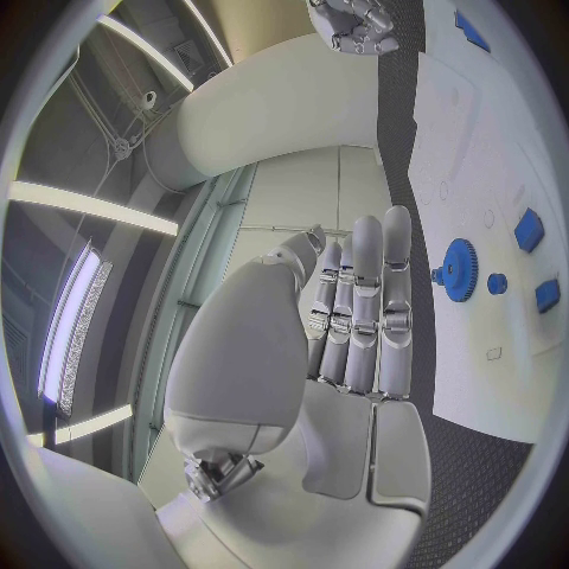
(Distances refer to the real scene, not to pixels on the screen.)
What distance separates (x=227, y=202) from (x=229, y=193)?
13.4 centimetres

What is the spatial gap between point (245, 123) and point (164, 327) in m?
1.871

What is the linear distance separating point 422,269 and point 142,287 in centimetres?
225.2

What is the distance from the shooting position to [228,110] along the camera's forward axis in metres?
0.910

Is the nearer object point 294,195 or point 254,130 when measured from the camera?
point 254,130

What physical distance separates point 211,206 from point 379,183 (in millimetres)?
2091

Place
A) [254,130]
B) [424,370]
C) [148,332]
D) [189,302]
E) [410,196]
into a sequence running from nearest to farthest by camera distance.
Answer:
[424,370] → [410,196] → [254,130] → [148,332] → [189,302]

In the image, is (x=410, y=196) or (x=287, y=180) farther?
(x=287, y=180)

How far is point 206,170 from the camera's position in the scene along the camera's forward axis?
1403mm

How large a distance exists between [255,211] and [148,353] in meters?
1.727

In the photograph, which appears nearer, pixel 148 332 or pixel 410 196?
pixel 410 196

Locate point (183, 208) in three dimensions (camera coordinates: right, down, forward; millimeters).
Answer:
(-1302, -773, 1693)

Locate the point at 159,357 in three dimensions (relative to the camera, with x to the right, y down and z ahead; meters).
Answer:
(-1.491, 0.674, 1.472)

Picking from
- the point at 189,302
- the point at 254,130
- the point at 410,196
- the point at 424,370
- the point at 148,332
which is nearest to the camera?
the point at 424,370

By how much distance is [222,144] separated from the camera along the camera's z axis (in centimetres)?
115.5

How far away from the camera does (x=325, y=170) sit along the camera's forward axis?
57.91 inches

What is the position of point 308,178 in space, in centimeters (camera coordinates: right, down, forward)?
(21.8, -87.2, 150.8)

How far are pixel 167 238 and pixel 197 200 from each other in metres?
0.532

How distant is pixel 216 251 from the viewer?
6.240 feet

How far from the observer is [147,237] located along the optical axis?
4.595 ft

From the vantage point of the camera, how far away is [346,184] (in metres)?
1.347

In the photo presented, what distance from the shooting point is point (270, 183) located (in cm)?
167.1

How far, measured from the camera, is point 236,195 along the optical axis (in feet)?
6.799
